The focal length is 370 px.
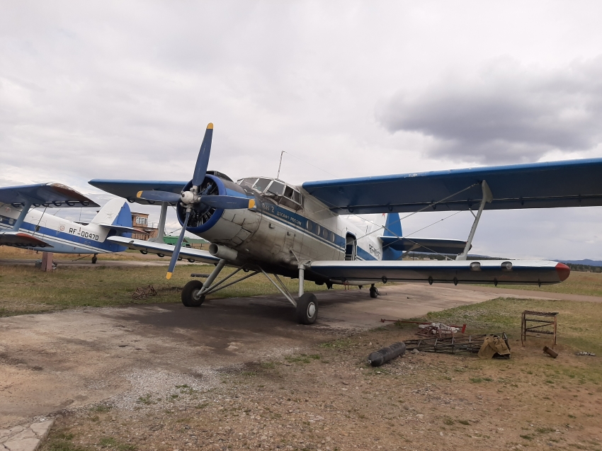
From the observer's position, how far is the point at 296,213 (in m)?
10.3

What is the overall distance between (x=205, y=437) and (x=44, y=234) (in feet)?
79.8

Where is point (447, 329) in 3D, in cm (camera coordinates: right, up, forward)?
(344, -244, 866)

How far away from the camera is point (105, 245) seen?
26.7 meters

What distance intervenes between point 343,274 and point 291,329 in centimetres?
259

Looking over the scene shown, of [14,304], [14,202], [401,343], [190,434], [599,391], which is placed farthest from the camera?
[14,202]

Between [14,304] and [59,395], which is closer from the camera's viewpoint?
[59,395]

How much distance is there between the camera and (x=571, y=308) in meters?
16.0

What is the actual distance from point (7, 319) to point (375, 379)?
740 cm

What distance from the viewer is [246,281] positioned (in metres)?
21.1

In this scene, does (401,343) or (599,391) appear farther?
(401,343)

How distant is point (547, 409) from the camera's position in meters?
4.51

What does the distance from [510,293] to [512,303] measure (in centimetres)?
766

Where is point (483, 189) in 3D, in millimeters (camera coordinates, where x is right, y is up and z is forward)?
(4555, 902, 9242)

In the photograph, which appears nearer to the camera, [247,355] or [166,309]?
[247,355]

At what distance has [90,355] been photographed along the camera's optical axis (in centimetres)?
559

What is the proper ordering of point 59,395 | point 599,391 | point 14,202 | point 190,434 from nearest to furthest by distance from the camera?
point 190,434
point 59,395
point 599,391
point 14,202

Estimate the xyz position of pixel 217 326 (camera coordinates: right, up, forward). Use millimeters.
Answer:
(-1912, -2307, 8430)

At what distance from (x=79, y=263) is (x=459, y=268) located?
26044 millimetres

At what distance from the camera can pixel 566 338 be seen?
921cm

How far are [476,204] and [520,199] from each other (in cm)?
121

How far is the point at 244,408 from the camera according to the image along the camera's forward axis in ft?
13.2

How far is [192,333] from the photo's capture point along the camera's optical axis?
7547 mm
